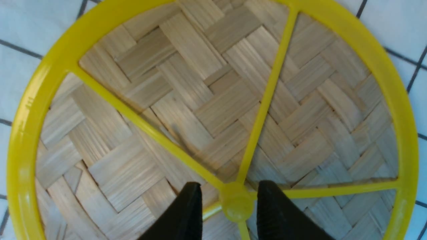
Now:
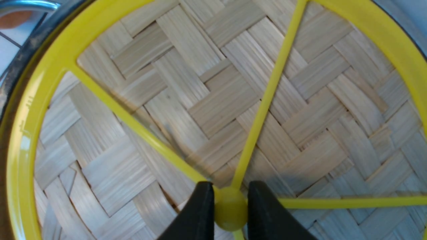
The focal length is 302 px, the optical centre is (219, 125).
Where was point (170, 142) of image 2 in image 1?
moved
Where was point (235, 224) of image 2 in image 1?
moved
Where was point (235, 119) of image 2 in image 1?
moved
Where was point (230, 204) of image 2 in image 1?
moved
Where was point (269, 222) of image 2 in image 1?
on the gripper
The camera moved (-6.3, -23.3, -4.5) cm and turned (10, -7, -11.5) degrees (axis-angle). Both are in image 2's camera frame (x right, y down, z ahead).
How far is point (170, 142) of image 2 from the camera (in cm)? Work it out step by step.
Match in image 1: it moved, so can't triangulate
Estimated depth: about 13.0 cm
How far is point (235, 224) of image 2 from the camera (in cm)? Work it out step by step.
Match in image 1: it moved, so can't triangulate
Estimated depth: about 10.8 cm
